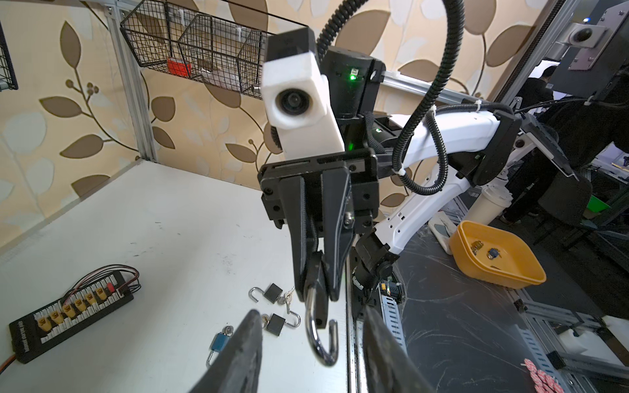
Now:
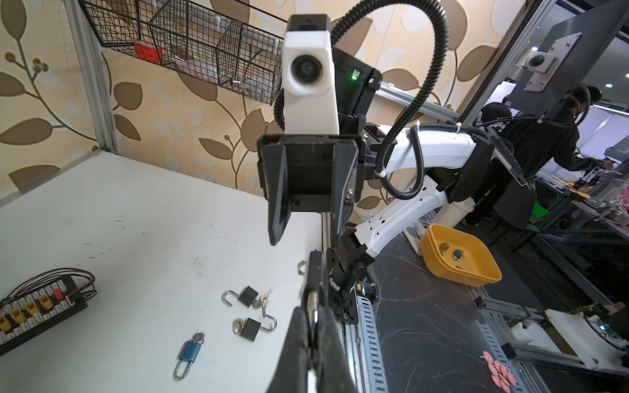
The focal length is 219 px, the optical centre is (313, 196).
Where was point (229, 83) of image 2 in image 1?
[250, 90]
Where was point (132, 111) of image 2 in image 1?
[167, 122]
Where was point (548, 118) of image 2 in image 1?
[598, 99]
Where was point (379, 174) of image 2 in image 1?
[398, 172]
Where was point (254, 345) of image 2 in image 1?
[279, 340]
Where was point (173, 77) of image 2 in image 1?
[201, 88]
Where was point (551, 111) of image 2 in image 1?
[602, 91]
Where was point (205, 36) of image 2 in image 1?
[228, 47]
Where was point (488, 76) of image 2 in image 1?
[524, 57]
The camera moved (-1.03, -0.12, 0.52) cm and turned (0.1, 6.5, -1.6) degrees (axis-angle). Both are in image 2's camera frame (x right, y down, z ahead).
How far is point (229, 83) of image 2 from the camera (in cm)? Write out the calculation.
Same point in image 1: (250, 90)
Lens distortion: small, but non-square pixels can throw off triangulation
Estimated depth ≈ 50.1 cm
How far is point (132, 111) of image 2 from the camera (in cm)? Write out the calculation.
Same point in image 1: (167, 122)
Lens distortion: small
Corrected for the turn = (167, 122) rotated by (-0.1, -6.5, 1.6) degrees = (131, 111)
Shift in x = 131 − 132 = -1 px, too small to triangulate
Estimated depth ≈ 67.3 cm
